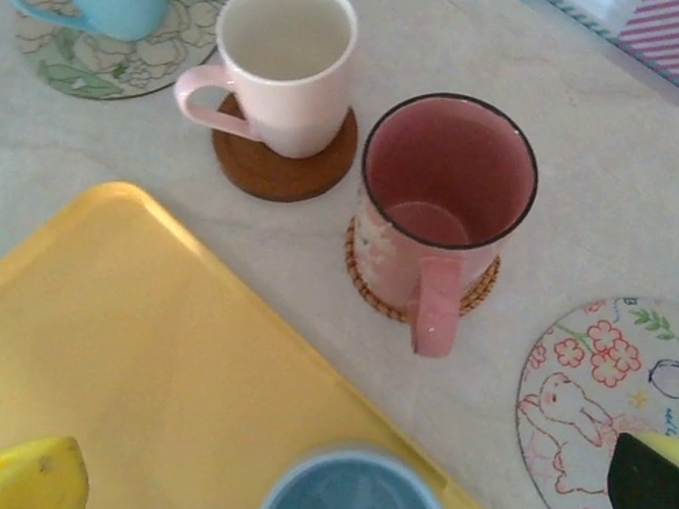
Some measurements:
**Question:** Swiping the patterned pink mug at 442,206 toward the gripper: right or left, from the camera's view?
Options: right | left
**Answer:** left

**Question:** Viewing this photo upside down, on which side of the white cup at 282,56 does the patterned pink mug at 442,206 appear: right or left?
Options: left | right
**Answer:** left

**Question:** Nudging the green-patterned coaster at 116,70 so it sits further from the image's vertical centre line means moving it which way, left or right?
Options: left | right
**Answer:** left

